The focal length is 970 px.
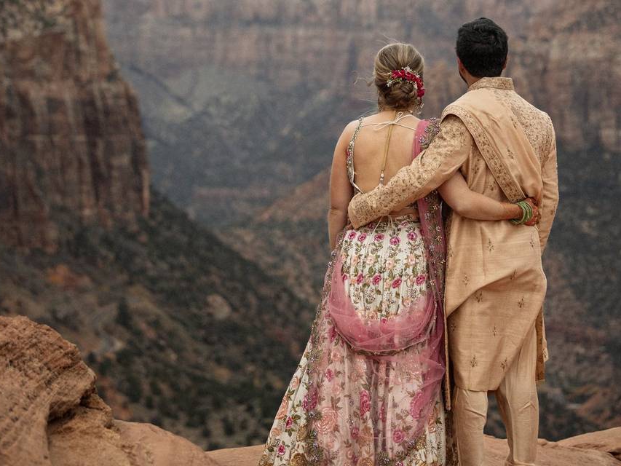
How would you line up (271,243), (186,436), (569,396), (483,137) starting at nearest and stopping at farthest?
(483,137), (186,436), (569,396), (271,243)

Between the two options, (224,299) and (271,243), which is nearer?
(224,299)

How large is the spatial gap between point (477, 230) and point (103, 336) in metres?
20.8

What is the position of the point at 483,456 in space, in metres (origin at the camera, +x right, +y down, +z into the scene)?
(1.02, 1.32, 5.71)

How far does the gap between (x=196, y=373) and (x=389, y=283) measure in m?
19.8

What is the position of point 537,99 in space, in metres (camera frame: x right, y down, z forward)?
(14.82, -8.72, 63.22)

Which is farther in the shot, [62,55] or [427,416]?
[62,55]

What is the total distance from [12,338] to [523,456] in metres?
3.14

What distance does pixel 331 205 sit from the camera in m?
5.96

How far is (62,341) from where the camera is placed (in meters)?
6.05

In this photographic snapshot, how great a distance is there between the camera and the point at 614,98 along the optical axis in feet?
208

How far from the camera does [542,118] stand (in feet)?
19.0

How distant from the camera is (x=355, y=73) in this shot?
20.8ft

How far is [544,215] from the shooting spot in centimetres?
581

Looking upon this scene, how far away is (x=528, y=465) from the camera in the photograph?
581 centimetres

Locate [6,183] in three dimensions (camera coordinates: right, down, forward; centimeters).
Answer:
(-850, -137, 2685)

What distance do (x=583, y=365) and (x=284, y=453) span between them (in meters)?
36.1

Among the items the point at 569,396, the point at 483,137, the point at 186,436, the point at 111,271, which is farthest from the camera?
the point at 569,396

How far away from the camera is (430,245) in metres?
5.68

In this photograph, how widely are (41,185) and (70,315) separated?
602cm

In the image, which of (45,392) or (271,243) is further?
(271,243)

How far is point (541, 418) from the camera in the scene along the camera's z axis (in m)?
29.3

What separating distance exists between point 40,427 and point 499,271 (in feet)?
8.97
